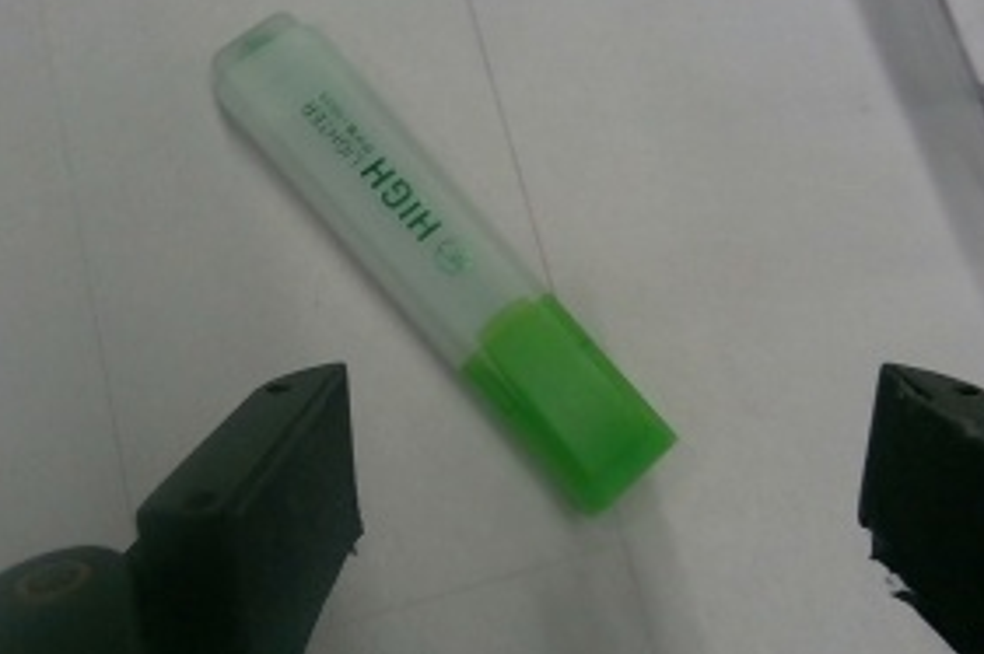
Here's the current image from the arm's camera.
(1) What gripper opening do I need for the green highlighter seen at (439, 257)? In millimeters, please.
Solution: ~24 millimeters
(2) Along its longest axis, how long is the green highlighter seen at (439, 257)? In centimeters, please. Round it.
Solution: ~12 centimeters
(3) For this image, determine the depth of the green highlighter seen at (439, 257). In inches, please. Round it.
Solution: ~6 inches
